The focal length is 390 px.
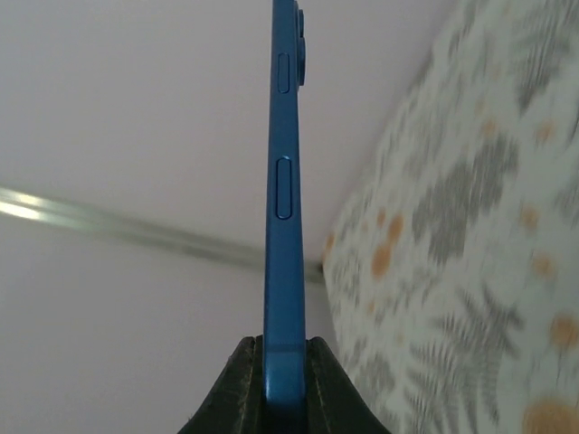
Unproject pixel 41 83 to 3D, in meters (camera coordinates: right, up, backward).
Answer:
(-0.295, 0.158, -0.450)

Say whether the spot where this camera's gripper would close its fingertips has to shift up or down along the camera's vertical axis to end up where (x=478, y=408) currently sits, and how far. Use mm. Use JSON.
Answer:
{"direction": "down", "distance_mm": 96}

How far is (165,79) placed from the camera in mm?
458

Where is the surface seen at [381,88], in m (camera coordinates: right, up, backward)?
(0.113, 0.160, -0.488)

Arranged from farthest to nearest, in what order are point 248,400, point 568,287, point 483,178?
1. point 483,178
2. point 568,287
3. point 248,400

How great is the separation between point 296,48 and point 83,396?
0.41m

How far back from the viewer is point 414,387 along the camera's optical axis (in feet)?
1.10

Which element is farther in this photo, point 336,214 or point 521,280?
point 336,214

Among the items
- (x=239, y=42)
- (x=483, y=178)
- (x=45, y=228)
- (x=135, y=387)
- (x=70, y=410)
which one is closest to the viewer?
(x=483, y=178)

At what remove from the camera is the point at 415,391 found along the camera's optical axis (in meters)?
0.33

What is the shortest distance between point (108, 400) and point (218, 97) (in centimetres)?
35.9

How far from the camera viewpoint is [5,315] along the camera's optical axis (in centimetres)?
41.9

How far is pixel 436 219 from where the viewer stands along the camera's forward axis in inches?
14.37

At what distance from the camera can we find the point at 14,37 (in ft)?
1.37

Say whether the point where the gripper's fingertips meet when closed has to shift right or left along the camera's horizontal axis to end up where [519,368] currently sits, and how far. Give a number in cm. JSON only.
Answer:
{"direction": "right", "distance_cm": 14.5}

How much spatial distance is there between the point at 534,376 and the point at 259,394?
0.765 ft

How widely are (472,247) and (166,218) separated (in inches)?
16.84

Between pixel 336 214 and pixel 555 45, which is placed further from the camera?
pixel 336 214

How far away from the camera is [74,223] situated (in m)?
0.55

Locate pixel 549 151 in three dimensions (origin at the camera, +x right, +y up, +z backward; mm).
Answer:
(175, 44, -267)

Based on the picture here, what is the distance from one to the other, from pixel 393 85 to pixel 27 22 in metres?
0.42

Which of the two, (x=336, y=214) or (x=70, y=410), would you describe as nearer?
(x=70, y=410)

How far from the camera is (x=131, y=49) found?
0.43 m

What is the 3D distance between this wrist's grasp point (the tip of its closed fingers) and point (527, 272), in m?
0.23

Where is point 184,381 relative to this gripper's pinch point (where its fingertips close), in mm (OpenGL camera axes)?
(-118, -151, -343)

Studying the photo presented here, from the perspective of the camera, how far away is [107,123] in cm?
48.7

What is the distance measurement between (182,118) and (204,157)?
0.06 m
